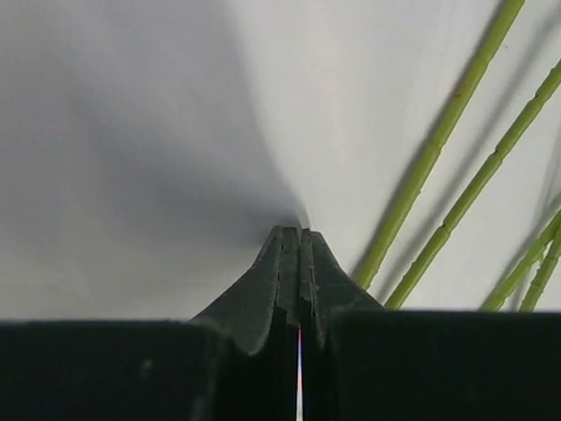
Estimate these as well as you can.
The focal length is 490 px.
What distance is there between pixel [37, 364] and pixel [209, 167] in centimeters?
10.1
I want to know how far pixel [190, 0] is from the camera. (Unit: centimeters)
11.4
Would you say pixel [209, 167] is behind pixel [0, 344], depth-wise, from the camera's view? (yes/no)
yes
